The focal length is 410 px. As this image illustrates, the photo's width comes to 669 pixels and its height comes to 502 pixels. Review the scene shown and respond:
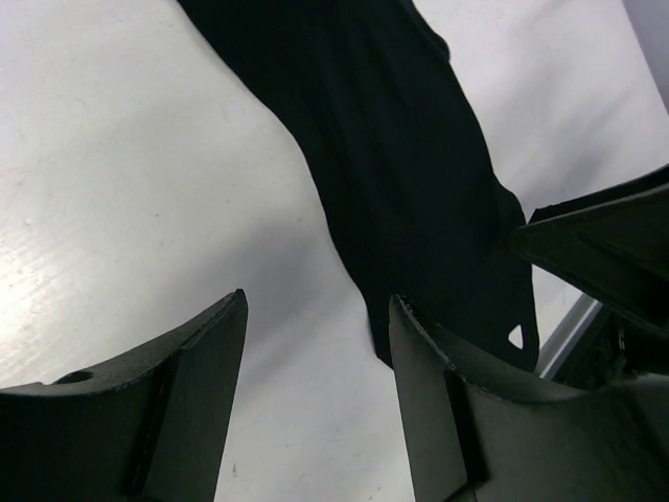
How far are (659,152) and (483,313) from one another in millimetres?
311

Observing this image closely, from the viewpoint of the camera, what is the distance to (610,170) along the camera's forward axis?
1.263ft

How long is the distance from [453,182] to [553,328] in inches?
6.09

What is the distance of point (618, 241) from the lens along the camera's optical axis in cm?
18.8

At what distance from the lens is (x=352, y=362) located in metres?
0.247

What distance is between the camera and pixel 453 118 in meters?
0.293

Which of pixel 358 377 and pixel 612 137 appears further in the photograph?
pixel 612 137

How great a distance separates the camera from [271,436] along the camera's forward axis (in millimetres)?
222

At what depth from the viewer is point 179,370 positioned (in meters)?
0.087

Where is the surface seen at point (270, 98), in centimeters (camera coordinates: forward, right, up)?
(23.3, -3.6, 8.8)

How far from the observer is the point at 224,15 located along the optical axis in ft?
0.726

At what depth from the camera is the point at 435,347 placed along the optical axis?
93 mm

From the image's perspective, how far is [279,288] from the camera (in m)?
0.230

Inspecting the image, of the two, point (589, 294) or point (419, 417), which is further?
point (589, 294)

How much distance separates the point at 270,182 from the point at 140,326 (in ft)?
0.331

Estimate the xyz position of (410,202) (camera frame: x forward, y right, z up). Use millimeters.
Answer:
(271, 51, 34)

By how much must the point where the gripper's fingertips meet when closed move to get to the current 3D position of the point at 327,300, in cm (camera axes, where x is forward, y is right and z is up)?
(9.3, 0.3, -1.0)

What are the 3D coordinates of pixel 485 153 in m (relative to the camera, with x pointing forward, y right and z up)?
(0.308, 0.115, 0.076)

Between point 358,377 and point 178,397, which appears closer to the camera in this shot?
point 178,397

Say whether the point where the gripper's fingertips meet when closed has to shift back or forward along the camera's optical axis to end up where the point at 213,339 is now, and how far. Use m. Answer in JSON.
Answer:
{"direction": "back", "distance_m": 0.039}

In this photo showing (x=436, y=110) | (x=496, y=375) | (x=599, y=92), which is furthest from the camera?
(x=599, y=92)

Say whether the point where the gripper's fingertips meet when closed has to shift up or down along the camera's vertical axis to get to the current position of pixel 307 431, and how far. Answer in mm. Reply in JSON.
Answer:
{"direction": "down", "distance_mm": 83}

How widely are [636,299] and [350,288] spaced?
14.4 centimetres

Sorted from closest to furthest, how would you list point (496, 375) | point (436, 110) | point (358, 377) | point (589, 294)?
point (496, 375), point (589, 294), point (358, 377), point (436, 110)

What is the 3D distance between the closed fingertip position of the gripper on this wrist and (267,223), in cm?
9.2

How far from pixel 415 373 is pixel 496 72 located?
0.299m

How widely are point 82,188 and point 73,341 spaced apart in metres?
0.070
